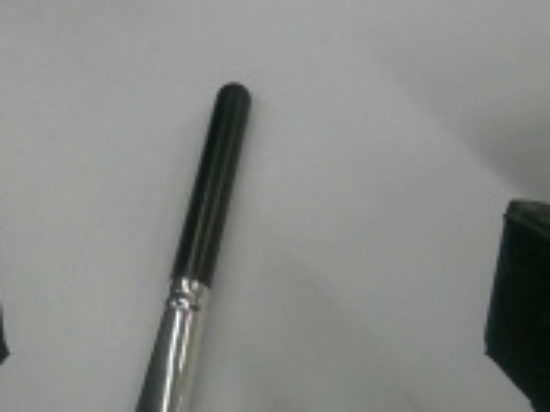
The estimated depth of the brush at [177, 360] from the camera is 7.0 inches.
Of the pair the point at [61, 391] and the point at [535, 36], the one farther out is the point at [535, 36].
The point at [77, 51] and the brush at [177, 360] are 5.2 inches apart.
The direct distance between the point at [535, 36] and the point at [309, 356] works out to 5.5 inches.
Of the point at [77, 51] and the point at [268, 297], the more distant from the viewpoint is the point at [77, 51].
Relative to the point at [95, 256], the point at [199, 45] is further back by 1.9 inches.
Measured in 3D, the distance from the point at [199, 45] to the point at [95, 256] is 3.6 inches.
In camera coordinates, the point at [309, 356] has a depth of 7.3 inches.
